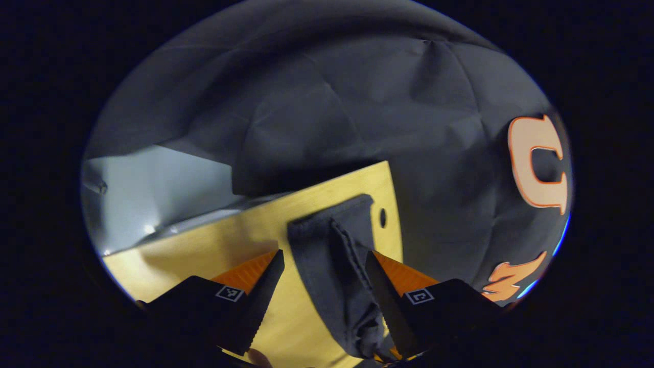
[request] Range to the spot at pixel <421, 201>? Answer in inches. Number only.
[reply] 18.2
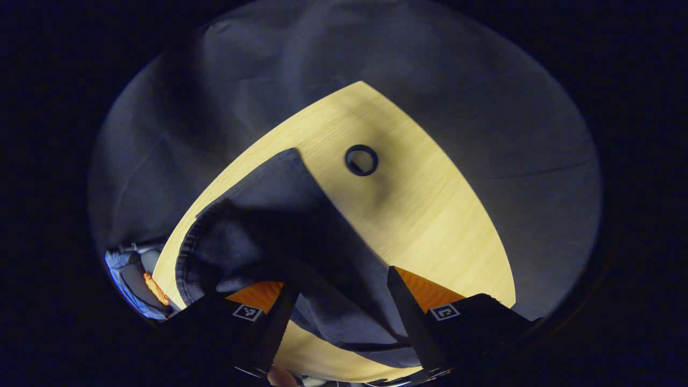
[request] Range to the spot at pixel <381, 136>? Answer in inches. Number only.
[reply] 10.1
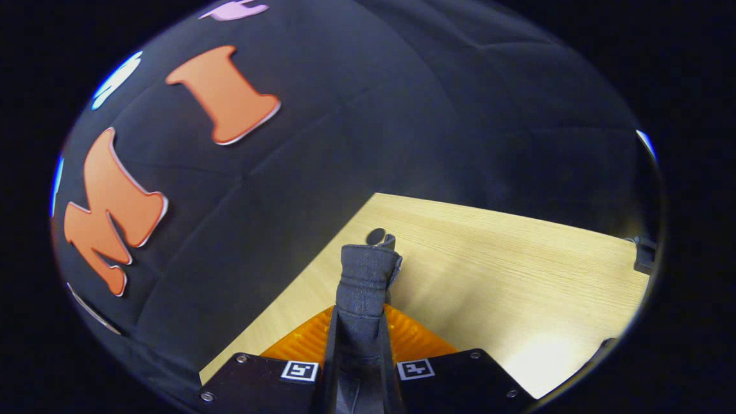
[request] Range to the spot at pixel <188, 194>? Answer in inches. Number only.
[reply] 12.7
